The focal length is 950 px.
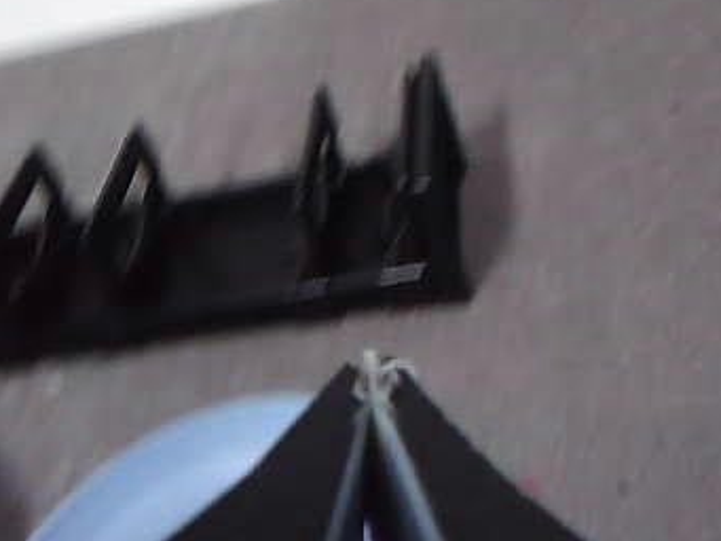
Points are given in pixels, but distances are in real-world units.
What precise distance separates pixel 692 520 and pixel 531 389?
8.9 cm

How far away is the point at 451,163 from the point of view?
50.1cm

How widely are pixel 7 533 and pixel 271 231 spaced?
205 millimetres

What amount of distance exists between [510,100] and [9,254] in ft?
1.023

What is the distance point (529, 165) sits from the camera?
53.2cm

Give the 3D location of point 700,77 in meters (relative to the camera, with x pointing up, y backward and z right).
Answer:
(0.112, -0.543, 0.197)

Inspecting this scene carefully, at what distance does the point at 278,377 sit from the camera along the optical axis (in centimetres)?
47.3

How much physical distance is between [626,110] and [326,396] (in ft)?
1.525

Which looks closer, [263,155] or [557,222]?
[557,222]

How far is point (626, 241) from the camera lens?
46.7 cm

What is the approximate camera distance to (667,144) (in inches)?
20.06

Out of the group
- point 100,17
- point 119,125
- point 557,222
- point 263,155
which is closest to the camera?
point 557,222

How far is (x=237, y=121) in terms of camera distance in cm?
66.5

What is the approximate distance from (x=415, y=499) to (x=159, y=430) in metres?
0.397

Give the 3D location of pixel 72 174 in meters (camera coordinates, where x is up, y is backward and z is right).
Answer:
(0.069, -0.678, -0.204)

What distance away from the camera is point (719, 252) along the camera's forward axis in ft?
1.454

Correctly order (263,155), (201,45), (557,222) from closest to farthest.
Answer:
(557,222), (263,155), (201,45)

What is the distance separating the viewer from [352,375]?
0.415 ft

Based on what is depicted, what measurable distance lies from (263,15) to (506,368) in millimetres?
453

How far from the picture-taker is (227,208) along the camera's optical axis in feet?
1.888

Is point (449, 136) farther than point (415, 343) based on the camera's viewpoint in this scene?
Yes

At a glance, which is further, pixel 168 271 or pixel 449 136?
pixel 168 271

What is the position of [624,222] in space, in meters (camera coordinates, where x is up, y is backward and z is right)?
(0.024, -0.477, 0.133)
